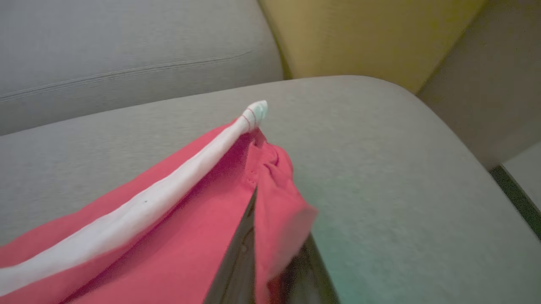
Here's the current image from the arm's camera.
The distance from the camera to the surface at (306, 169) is 17.8 cm.
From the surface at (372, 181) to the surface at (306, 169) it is 5.6 cm.
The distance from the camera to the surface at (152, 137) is 19.8 cm.
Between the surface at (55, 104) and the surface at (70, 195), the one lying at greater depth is the surface at (55, 104).
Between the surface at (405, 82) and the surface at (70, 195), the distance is 52.4 cm.
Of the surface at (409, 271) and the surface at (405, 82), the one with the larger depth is the surface at (405, 82).
